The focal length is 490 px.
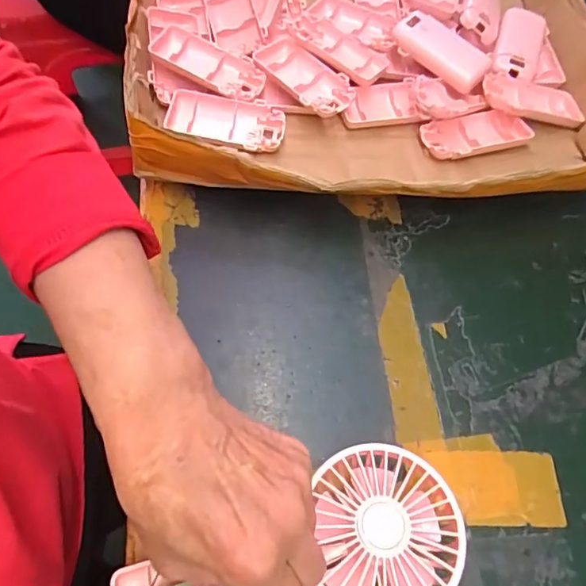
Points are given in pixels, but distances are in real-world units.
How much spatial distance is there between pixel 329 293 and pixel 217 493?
0.645 feet

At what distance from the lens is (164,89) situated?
0.424 meters

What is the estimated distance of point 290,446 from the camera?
23.3 centimetres

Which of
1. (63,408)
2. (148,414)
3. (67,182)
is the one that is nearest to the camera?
(148,414)

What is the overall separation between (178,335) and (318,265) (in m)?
0.168

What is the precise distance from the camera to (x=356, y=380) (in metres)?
0.347

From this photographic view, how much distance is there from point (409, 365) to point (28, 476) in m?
0.267

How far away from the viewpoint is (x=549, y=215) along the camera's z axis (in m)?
0.410

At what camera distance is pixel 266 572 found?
0.643ft

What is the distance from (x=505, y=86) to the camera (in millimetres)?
438

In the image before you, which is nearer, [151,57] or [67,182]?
[67,182]

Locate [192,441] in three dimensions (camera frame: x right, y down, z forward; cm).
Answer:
(-4.2, 6.3, 21.2)

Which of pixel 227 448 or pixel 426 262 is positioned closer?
pixel 227 448

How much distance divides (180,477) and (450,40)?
17.44 inches

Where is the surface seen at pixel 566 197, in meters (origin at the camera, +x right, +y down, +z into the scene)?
(0.237, -0.083, 0.415)

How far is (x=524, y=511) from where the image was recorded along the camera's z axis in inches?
12.27

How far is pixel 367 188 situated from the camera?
0.350 meters

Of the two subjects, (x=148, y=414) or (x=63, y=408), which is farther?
(x=63, y=408)

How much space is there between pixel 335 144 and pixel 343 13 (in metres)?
0.156

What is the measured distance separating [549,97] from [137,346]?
44.0 centimetres

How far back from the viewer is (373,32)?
470 mm

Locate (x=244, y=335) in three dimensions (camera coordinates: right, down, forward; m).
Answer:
(-0.034, 0.030, 0.355)

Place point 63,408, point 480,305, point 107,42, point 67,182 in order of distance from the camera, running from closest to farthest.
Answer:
point 67,182 → point 480,305 → point 63,408 → point 107,42
